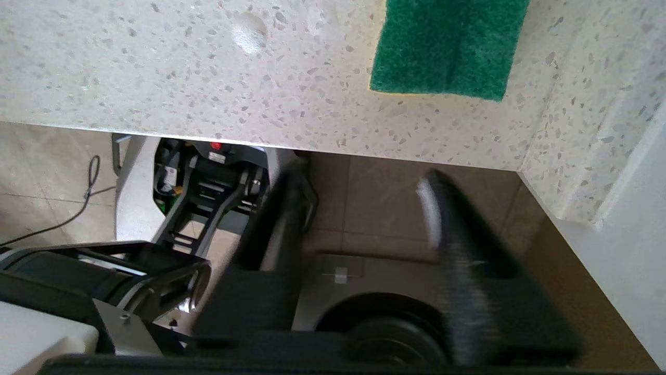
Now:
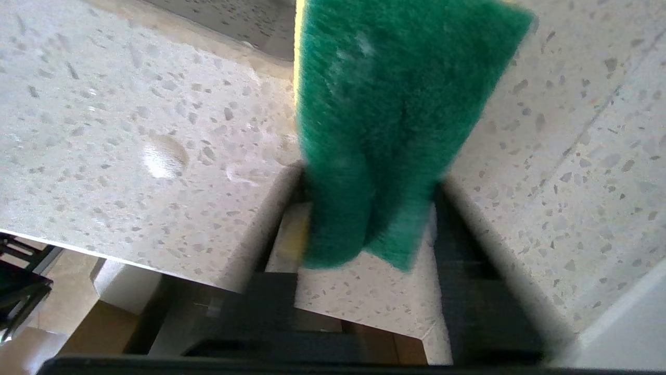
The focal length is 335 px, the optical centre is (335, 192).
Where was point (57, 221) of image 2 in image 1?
[192, 116]
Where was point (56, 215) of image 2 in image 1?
[190, 111]
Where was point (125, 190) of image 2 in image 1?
[229, 74]
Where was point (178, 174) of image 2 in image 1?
[262, 45]
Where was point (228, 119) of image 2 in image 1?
out of view
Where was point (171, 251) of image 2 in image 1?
[274, 123]
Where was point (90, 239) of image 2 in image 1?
[216, 127]
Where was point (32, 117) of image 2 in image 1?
[159, 30]
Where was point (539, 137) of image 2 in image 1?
out of view
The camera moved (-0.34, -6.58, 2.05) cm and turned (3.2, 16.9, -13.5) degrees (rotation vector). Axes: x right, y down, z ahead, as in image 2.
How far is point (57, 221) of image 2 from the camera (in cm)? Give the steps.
Same point in image 1: (192, 116)
Lens distortion: small
With the camera's turn undone = (192, 116) rotated by (-3.2, -16.9, 13.5) degrees = (84, 74)
Parallax in y = 74 - 221 = -147 px
Pixels from centre = 74 - 192 = -118 px
Depth = (focal length × move down - pixels from centre × move ahead) / parallax = (335 × (-6.58) - (-118) × 2.05) / (-147) = (-2204.3 - (-241.9)) / (-147) = -1962.4 / (-147) = 13.3 cm
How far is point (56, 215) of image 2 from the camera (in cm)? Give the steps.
Same point in image 1: (190, 111)
Lens distortion: small
With the camera's turn undone = (190, 111) rotated by (-3.2, -16.9, 13.5) degrees = (83, 68)
Parallax in y = 68 - 215 = -147 px
Pixels from centre = 68 - 192 = -124 px
Depth = (focal length × move down - pixels from centre × move ahead) / parallax = (335 × (-6.58) - (-124) × 2.05) / (-147) = (-2204.3 - (-254.2)) / (-147) = -1950.1 / (-147) = 13.3 cm
